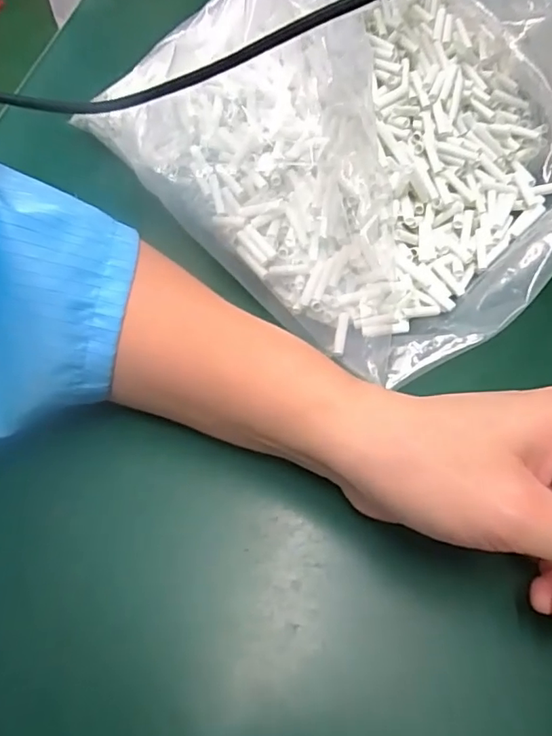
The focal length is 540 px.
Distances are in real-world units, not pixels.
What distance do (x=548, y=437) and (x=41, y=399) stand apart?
0.193 metres

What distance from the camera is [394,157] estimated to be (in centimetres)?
28.2

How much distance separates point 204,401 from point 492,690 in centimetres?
15.5

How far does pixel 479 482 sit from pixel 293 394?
68mm

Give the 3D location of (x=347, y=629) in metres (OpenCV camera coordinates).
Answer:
(0.033, 0.117, 0.258)

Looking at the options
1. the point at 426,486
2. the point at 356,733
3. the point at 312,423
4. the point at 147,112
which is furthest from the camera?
the point at 147,112

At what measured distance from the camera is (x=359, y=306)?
0.265 meters

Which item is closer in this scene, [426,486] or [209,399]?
[426,486]

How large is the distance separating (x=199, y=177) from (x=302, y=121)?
64mm

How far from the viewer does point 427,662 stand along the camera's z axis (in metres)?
0.236

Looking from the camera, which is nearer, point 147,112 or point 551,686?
point 551,686

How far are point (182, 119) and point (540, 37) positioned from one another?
204 millimetres

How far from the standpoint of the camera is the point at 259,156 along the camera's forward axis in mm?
277

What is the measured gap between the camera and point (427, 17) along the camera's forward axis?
11.95 inches

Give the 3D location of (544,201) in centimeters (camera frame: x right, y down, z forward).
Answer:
(14.7, -9.2, 28.2)

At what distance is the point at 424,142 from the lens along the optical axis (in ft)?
0.925

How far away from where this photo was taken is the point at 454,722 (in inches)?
8.71

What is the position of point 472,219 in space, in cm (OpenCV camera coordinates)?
(10.8, -8.2, 28.4)

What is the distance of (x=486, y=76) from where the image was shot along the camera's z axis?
29.1 cm

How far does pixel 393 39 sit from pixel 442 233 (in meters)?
0.117

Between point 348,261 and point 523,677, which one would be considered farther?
point 348,261

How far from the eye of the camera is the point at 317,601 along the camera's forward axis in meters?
0.217

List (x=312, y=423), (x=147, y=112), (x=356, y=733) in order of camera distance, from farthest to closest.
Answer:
(x=147, y=112), (x=356, y=733), (x=312, y=423)
